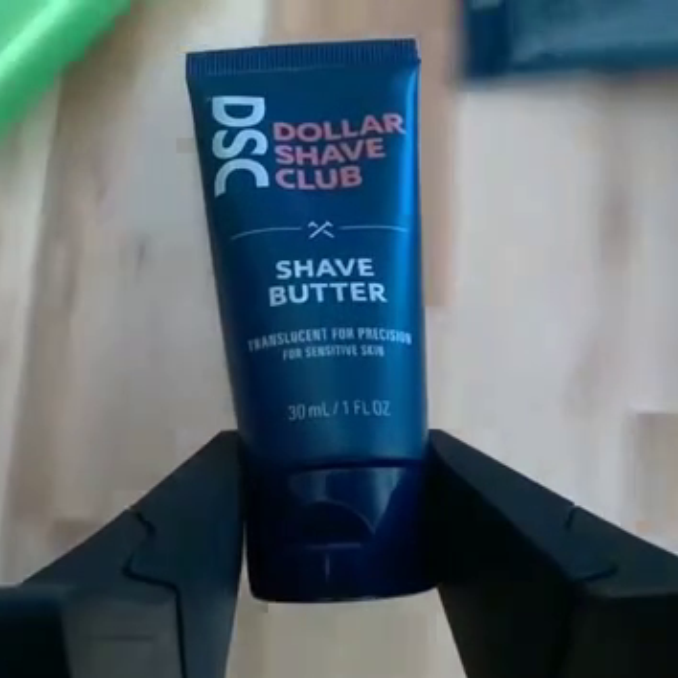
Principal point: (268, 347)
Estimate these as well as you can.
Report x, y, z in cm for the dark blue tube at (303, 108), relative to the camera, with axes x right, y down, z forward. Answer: (0.3, -3.3, 8.6)
